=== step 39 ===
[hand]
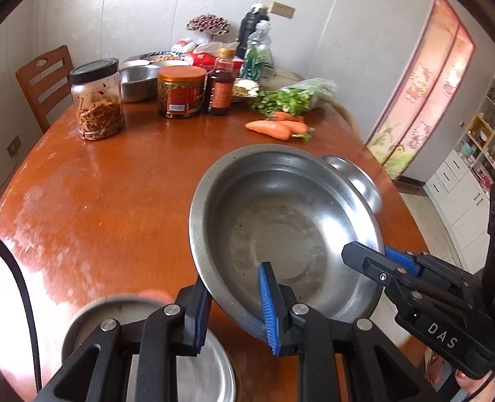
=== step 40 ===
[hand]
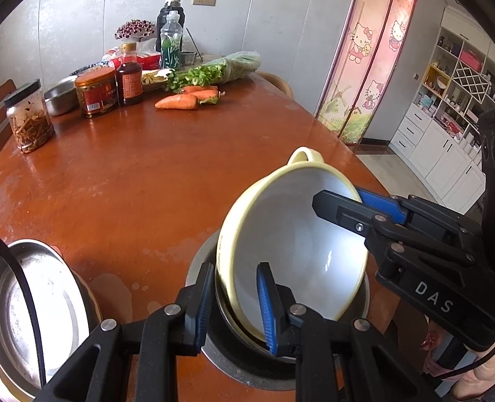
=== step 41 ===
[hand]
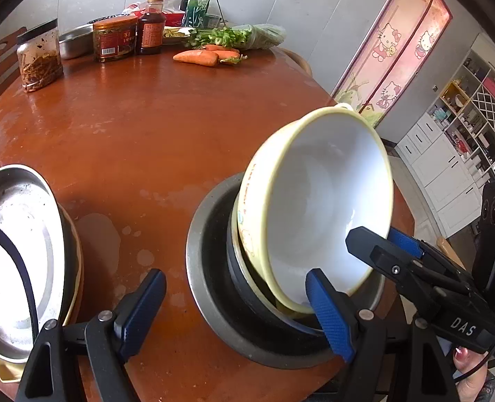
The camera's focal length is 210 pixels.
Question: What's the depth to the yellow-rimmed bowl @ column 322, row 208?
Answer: 14.9 cm

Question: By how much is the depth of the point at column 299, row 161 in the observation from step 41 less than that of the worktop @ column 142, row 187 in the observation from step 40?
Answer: 11.8 cm

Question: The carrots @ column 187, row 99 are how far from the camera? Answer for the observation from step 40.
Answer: 39.1 cm

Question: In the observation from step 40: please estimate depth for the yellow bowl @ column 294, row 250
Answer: 15.5 cm

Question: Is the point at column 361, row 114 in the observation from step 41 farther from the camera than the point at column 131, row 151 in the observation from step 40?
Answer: Yes

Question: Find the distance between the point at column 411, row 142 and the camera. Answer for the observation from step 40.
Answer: 221.0 cm

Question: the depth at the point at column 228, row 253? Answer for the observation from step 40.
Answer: 9.5 cm

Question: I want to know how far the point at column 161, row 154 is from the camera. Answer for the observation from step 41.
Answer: 20.6 cm

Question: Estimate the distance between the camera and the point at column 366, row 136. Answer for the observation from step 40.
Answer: 225.5 cm

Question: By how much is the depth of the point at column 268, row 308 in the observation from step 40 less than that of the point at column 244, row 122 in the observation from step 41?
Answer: 19.9 cm

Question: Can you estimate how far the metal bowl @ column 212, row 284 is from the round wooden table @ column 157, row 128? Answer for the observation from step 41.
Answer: 19.8 cm

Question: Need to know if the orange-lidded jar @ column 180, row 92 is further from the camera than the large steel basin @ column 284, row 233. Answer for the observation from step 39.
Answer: Yes

